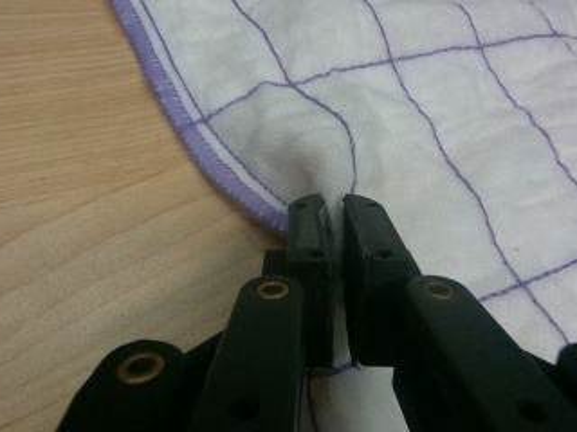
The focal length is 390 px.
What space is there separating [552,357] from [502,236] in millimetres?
41

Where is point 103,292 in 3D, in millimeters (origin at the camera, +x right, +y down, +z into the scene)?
(-49, 20, 104)

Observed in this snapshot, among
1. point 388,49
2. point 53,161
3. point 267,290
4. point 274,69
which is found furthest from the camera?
point 388,49

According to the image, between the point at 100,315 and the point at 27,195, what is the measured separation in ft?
0.143

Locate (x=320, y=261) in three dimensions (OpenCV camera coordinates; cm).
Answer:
(0.6, 0.9, 7.7)

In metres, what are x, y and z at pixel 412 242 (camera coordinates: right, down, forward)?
(0.035, 0.007, 0.110)

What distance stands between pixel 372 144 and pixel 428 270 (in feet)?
0.147

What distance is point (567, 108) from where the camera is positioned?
0.535 feet

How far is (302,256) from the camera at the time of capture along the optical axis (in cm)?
7.8

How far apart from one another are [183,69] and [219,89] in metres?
0.017

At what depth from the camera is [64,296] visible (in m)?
0.102

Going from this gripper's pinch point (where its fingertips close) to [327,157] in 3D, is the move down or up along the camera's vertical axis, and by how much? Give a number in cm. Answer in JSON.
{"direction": "up", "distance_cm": 2.4}

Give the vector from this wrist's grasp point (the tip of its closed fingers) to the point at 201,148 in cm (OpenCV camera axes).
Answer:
(-3.9, -2.9, 1.0)

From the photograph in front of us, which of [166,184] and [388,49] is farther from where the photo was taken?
[388,49]

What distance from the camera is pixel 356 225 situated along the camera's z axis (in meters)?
0.089

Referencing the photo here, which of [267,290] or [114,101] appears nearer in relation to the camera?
[267,290]

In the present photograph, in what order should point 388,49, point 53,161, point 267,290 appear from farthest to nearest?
1. point 388,49
2. point 53,161
3. point 267,290

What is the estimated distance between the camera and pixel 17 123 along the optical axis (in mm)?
125

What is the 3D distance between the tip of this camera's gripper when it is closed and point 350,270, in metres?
0.025

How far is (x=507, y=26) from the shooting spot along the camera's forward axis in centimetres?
17.9

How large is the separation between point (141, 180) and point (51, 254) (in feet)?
0.105

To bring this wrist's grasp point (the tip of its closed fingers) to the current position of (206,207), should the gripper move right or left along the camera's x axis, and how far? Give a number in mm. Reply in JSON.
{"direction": "left", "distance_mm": 37}

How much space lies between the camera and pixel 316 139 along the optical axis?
0.375 ft

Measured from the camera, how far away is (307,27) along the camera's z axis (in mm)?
158

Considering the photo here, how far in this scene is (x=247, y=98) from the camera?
0.423 ft

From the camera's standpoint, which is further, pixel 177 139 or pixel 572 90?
pixel 572 90

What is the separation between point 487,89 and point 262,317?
150 millimetres
